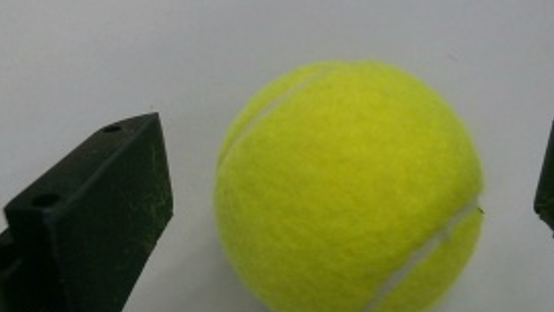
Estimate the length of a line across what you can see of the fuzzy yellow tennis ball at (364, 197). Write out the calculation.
Real size ≈ 5.6 cm
Edge pixels: (214, 197), (477, 197)
Apparent size = 477 - 214 = 263 px
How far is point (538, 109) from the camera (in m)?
0.16
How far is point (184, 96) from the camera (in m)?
0.16
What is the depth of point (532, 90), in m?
0.16
